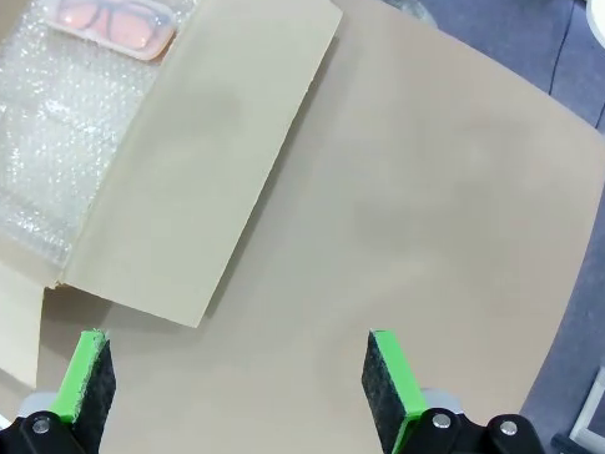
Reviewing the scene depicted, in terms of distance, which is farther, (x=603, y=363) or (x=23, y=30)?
(x=603, y=363)

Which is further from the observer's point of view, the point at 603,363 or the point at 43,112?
the point at 603,363

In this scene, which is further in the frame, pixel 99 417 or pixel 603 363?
pixel 603 363

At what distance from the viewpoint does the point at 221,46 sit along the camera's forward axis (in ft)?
1.149

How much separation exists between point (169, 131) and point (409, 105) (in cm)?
23.9

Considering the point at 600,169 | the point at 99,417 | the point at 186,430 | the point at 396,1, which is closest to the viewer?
the point at 99,417

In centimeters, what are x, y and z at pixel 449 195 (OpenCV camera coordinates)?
(14.5, -3.1, 42.8)

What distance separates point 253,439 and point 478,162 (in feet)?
1.150

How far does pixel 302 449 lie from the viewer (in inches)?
15.71

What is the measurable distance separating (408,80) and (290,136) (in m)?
0.137

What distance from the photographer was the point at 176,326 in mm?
406

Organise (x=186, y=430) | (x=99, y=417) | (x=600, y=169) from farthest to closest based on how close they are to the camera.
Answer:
(x=600, y=169) > (x=186, y=430) > (x=99, y=417)

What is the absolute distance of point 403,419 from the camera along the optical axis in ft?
0.332

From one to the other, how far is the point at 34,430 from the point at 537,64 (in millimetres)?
1669

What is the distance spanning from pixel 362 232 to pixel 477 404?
211 millimetres

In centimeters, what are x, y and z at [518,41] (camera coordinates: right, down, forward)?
(76.2, -64.1, 136.7)

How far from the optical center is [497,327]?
1.366 feet

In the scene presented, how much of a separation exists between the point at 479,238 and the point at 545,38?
4.506 feet

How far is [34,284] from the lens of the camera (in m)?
0.301

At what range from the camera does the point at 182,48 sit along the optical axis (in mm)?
333

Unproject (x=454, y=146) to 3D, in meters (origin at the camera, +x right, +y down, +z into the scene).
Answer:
(0.154, -0.080, 0.433)

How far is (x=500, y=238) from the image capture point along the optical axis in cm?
42.5

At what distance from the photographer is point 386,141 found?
0.431 metres
